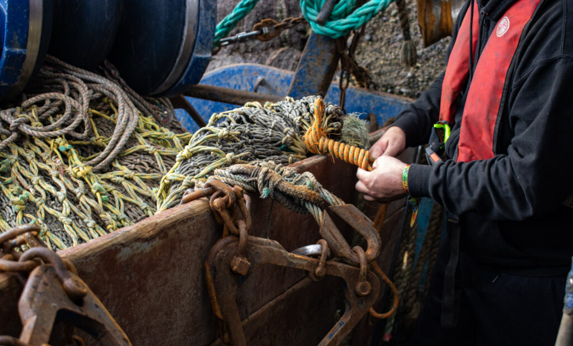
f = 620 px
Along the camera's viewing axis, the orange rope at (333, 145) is 126 cm out.
